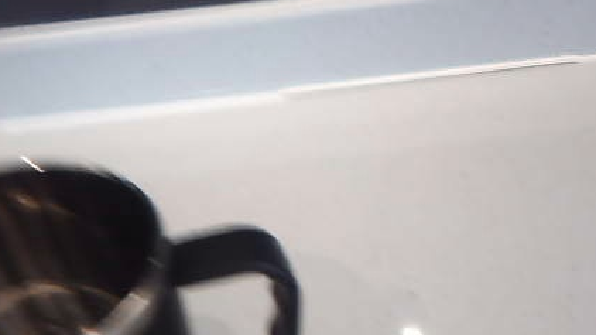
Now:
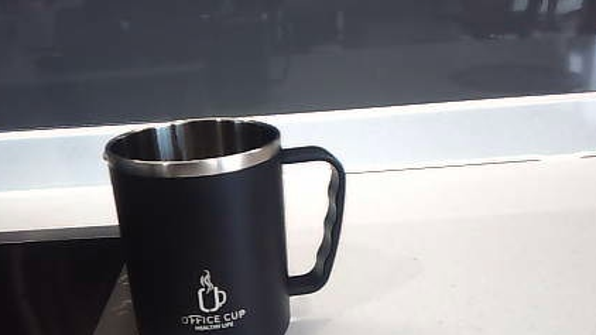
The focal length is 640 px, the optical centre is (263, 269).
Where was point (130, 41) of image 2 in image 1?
out of view
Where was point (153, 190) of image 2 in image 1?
out of view
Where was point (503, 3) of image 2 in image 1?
out of view
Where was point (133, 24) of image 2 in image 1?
out of view
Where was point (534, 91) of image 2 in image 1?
out of view
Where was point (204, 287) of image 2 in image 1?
out of view
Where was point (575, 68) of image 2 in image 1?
out of view
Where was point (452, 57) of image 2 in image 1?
out of view
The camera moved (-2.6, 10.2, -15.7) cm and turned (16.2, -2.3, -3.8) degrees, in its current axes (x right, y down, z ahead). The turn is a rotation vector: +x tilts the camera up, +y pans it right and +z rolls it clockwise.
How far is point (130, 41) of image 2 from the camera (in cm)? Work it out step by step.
In image 1: out of view, so can't triangulate
Estimated depth ≈ 56.8 cm
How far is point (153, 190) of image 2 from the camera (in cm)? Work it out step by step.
In image 1: out of view, so can't triangulate
Estimated depth ≈ 28.0 cm
